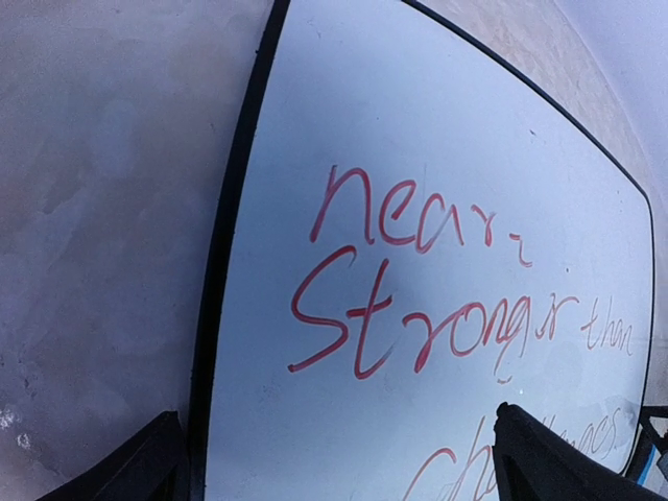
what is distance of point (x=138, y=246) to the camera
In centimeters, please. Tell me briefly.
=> Estimated at 10 centimeters.
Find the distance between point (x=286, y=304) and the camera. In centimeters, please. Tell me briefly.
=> It's 11 centimeters away.
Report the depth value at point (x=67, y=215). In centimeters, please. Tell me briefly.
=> It's 9 centimeters away.
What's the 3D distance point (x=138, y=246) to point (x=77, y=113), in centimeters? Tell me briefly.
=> The distance is about 5 centimeters.
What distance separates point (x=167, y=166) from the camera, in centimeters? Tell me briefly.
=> Somewhere near 10 centimeters.
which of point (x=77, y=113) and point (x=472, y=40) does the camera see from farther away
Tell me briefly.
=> Point (x=472, y=40) is the more distant one.
